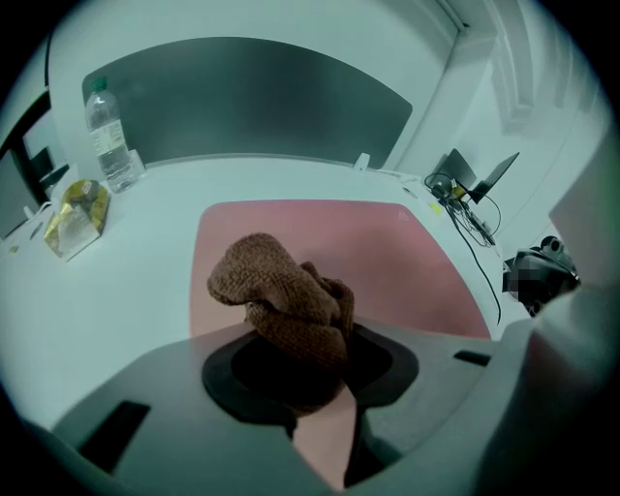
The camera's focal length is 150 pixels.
<question>If you measured straight from point <333, 202> to point <174, 224> with a ruler, what would you get, in m? Just the number.</question>
<answer>0.248</answer>
<question>If you measured straight from point <305, 286> to point <254, 200> with a ruler, what would you get, in m? Just the number.</question>
<answer>0.187</answer>
<question>If you measured straight from point <203, 210> to point <296, 173> with a ruler, what would you get, in m? Just the number.</question>
<answer>0.201</answer>
